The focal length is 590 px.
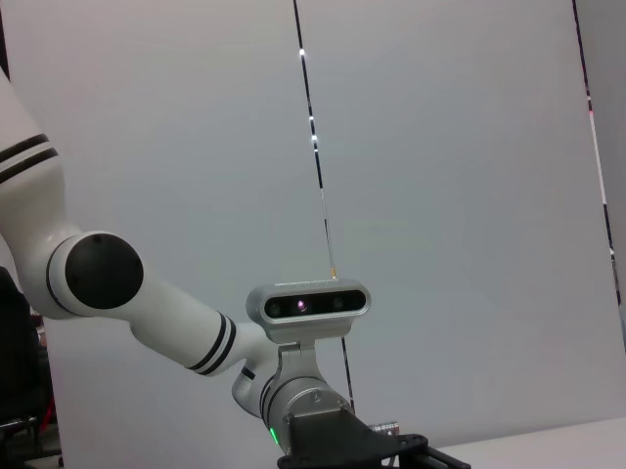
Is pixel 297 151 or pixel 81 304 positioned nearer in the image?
pixel 81 304

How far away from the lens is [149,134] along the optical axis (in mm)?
841

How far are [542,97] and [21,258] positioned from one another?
2.376ft

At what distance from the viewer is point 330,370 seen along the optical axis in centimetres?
86.5

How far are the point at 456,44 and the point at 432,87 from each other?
0.069m

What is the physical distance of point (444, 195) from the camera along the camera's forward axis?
0.863 metres

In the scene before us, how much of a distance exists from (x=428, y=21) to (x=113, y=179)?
503 mm

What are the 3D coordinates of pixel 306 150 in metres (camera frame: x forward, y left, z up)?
(0.856, 0.019, 0.123)

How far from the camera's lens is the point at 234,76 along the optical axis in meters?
0.844

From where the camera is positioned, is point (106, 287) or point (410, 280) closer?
point (106, 287)

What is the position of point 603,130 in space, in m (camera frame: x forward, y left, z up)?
(0.828, -0.393, 0.146)

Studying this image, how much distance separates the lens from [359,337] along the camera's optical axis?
865 mm

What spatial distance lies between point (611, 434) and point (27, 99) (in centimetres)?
91.7

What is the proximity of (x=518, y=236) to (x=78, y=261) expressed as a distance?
653 mm

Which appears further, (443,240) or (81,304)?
(443,240)

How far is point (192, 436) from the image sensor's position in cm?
84.5

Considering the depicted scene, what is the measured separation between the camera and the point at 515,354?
86.3 centimetres

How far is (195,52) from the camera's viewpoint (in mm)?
840

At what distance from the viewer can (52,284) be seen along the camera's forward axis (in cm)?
38.7

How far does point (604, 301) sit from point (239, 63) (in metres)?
0.625

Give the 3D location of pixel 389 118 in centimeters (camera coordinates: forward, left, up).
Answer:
(85.9, -10.1, 17.0)
